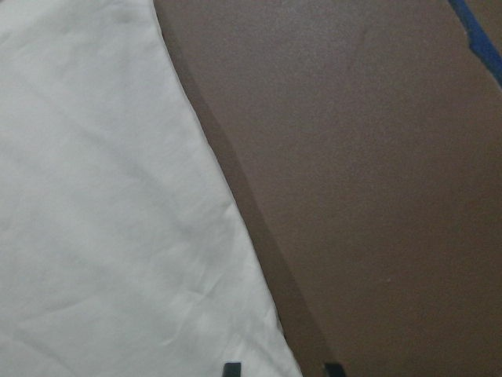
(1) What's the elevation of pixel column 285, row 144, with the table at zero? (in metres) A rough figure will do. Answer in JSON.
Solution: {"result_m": 0.00}
